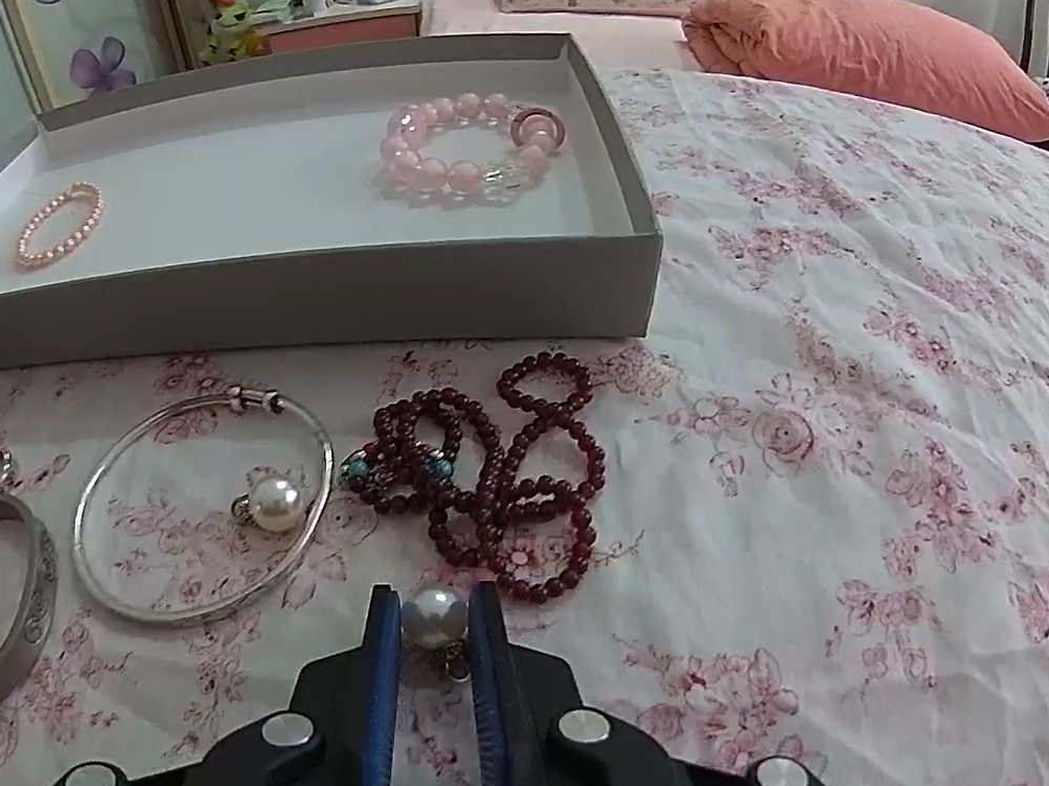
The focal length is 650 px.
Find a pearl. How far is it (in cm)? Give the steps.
Location: (433, 620)
Opposite edges: (435, 584), (435, 649)
Size in the image = 649 - 584 = 65 px
True size ~ 1.3 cm
Depth = focal length * true size / size in the image = 650 * 1.3 / 65 = 13.0 cm
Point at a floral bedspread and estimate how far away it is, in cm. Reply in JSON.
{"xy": [933, 515], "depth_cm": 12.9}
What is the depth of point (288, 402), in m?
0.17
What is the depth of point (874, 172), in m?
0.24
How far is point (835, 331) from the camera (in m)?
0.17
